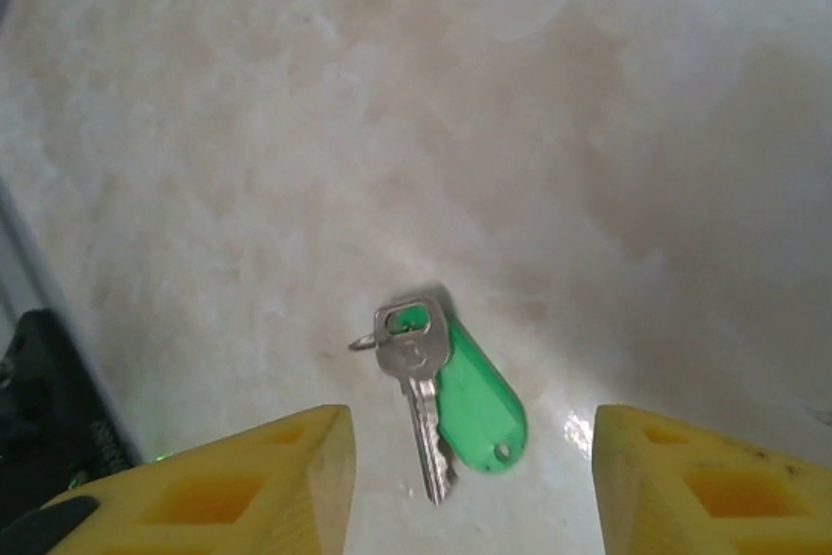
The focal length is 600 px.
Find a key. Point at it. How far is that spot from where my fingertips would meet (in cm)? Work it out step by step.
Where the fingertips would meet: at (474, 434), depth ≈ 9.3 cm
Key: at (411, 355), depth ≈ 16.2 cm
Ahead = object depth - fingertip depth = 16.2 - 9.3 = 6.9 cm
Right of the fingertips ≈ -1.7 cm
Down from the fingertips ≈ 0.4 cm
Total distance = √(ahead² + right² + down²) = √(6.9² + (-1.7)² + 0.4²) = 7.1 cm
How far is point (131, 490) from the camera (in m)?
0.07
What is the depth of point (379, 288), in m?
0.17
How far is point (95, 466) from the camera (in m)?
0.23
